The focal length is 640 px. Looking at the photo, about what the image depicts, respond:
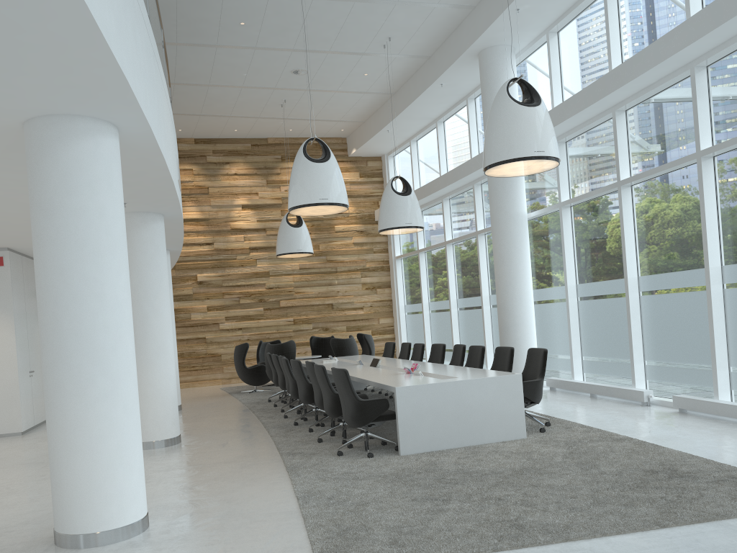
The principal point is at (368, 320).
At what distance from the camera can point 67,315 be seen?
14.9ft

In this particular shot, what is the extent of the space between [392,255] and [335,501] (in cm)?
1352

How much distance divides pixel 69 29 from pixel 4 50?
485mm

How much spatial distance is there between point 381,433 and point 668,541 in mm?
4584

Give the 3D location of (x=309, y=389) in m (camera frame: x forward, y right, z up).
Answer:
(9.11, -0.85, -0.98)

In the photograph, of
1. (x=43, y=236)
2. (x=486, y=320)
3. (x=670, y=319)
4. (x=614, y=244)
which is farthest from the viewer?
(x=486, y=320)

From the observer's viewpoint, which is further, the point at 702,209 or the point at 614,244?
the point at 614,244

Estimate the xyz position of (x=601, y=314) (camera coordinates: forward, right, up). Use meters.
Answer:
(10.18, 3.71, 0.10)

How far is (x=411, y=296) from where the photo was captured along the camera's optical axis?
702 inches

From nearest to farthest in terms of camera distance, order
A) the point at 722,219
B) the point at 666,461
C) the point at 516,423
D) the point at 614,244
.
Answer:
the point at 666,461 → the point at 516,423 → the point at 722,219 → the point at 614,244

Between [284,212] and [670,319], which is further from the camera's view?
[284,212]

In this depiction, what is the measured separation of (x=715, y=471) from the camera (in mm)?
5255

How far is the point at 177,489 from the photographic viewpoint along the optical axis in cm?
605

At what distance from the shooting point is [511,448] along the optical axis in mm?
6701

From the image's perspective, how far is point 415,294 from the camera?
17.6m

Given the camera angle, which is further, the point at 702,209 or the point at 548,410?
the point at 548,410

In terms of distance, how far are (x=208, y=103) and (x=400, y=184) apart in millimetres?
5772

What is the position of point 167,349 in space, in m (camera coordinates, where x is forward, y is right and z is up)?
(8.50, -2.68, -0.38)

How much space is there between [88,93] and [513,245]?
8.38 meters

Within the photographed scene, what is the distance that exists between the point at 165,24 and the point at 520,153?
7.11 m

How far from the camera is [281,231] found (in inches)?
579

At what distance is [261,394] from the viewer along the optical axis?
14.0m

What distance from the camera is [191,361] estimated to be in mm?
17104
